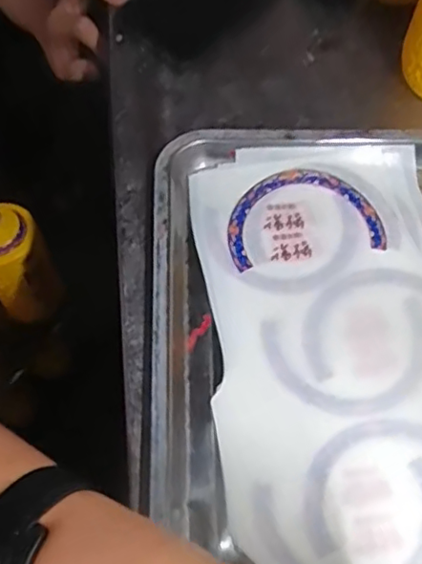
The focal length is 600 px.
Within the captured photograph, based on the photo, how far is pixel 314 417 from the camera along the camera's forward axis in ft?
1.212

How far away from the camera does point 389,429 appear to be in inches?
14.46

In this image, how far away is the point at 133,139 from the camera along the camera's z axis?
47.4 centimetres

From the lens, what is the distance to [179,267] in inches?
16.04

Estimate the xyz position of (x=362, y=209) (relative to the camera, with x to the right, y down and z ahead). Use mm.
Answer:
(110, -50, 449)

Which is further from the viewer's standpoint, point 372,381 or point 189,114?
point 189,114

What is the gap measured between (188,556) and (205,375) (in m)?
0.192

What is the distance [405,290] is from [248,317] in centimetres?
11.1

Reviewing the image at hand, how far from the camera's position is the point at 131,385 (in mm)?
371

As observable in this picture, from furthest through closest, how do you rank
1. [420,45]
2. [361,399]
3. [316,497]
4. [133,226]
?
1. [420,45]
2. [133,226]
3. [361,399]
4. [316,497]

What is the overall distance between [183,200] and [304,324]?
0.125 meters

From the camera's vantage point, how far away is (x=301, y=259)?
43.0cm

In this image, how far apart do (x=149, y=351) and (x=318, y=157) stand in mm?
200

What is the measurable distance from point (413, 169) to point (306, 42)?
156mm

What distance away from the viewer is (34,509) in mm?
214

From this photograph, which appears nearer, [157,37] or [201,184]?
[201,184]

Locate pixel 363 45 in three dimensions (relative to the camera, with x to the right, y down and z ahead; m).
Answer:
(0.128, -0.194, 0.543)

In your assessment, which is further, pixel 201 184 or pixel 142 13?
pixel 142 13

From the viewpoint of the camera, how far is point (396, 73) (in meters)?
0.525

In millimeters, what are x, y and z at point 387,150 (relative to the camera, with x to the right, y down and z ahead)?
(129, -93, 460)

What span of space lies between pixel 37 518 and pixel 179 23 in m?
0.448

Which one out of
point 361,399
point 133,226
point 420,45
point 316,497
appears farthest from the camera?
point 420,45

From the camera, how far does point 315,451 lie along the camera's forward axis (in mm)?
355
